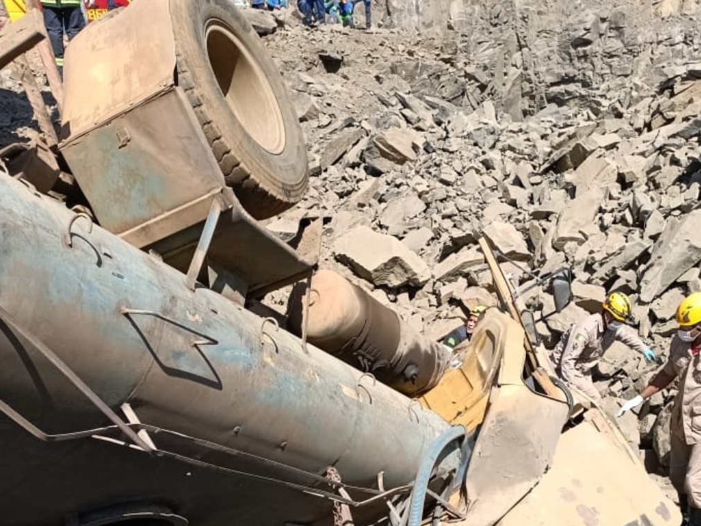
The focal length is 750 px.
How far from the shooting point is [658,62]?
58.6 ft

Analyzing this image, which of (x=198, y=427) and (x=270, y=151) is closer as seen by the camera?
(x=198, y=427)

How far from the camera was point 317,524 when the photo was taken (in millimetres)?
3175

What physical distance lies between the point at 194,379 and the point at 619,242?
225 inches

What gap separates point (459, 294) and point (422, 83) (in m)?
8.35

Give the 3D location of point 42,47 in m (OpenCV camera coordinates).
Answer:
(-1.15, -0.80, 2.80)

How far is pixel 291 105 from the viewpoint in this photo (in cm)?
353

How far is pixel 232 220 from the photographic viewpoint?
251 cm

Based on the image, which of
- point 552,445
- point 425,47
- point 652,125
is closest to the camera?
point 552,445

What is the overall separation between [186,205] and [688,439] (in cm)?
323

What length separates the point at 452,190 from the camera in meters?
8.58

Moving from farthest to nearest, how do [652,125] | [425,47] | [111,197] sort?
[425,47] → [652,125] → [111,197]

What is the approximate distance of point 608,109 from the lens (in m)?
11.8

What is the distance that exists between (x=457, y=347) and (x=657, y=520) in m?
1.70

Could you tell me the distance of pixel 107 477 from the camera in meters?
2.15

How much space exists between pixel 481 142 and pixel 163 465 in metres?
8.80

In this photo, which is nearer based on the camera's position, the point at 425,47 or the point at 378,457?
the point at 378,457

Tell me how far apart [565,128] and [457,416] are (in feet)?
27.3

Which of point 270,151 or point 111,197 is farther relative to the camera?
point 270,151

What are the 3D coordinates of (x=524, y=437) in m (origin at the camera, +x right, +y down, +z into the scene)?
(0.82, 0.83, 3.55)

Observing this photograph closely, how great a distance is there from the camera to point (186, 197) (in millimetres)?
2466

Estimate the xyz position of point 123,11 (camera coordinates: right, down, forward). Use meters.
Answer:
(-0.82, -0.91, 2.69)

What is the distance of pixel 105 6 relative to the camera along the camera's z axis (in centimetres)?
1142
